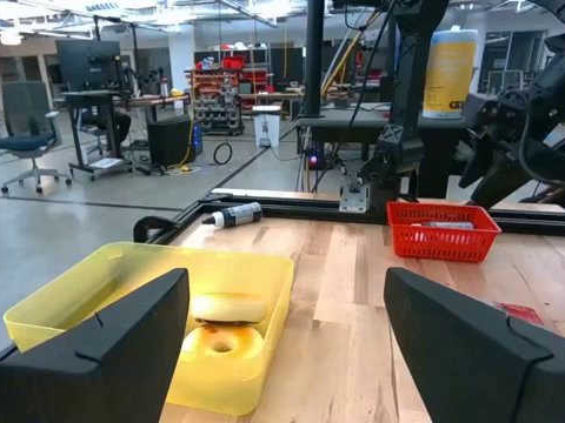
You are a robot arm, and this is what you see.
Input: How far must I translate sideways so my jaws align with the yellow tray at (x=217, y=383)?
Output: Left 1.7 inches.
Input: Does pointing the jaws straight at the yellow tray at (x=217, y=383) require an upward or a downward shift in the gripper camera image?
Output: Down.
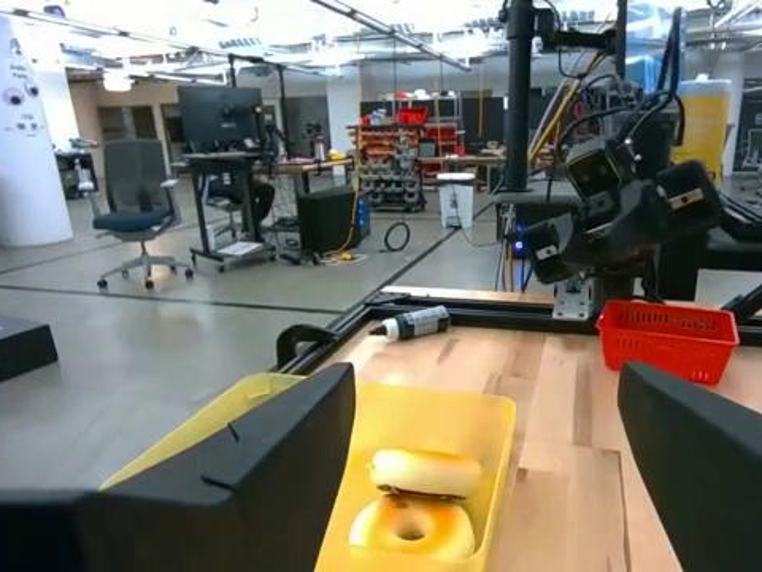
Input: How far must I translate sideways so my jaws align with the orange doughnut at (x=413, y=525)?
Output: Left 1.2 inches.
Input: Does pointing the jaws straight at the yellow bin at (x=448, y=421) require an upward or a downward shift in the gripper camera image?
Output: Down.
